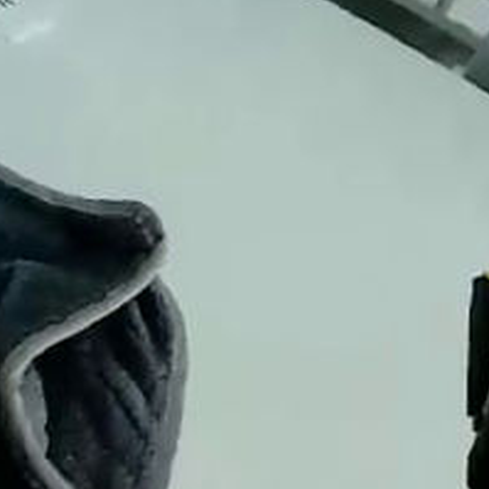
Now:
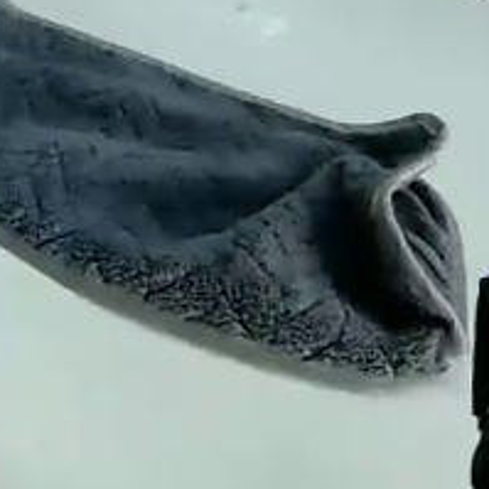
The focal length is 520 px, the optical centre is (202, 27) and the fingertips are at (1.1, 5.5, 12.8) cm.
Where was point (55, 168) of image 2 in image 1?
out of view
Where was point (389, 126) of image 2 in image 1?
[108, 208]
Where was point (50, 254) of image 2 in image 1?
out of view
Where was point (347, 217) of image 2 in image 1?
out of view
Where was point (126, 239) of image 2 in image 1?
out of view
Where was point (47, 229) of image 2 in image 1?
out of view
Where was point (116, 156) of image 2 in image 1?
out of view
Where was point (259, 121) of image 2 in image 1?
out of view
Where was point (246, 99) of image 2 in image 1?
out of view
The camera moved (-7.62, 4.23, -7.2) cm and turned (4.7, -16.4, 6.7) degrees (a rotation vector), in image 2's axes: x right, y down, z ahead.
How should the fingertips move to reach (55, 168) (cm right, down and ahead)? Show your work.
Match in image 1: out of view, so can't triangulate
Depth by eye ≈ 21.0 cm
Right of the camera ≈ -6.3 cm
Down from the camera ≈ 6.0 cm
From the fingertips = (right, down, depth) − fingertips = (-6.3, 6.0, 21.0) − (1.1, 5.5, 12.8) = (-7.4, 0.5, 8.2) cm
Would closing now pinch that exact spot? no
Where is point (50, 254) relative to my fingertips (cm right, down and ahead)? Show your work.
Match in image 1: out of view, so can't triangulate
Depth by eye ≈ 17.9 cm
Right of the camera ≈ -5.8 cm
Down from the camera ≈ 8.6 cm
From the fingertips = (right, down, depth) − fingertips = (-5.8, 8.6, 17.9) − (1.1, 5.5, 12.8) = (-6.9, 3.1, 5.1) cm
Would closing now pinch that exact spot? no
